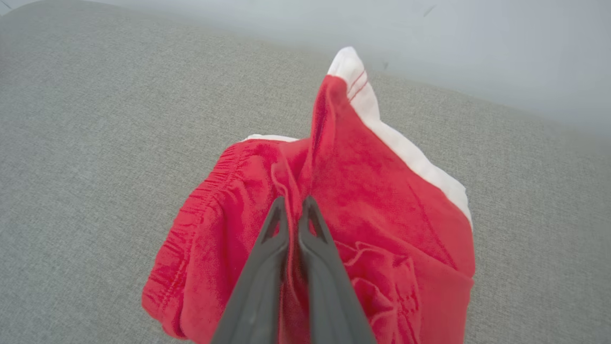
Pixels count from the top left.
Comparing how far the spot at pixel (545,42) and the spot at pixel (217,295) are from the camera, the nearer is the spot at pixel (217,295).
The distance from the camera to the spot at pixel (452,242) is 5.9 in.
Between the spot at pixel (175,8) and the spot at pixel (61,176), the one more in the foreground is the spot at pixel (61,176).
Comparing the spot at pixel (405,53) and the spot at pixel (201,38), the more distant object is the spot at pixel (405,53).
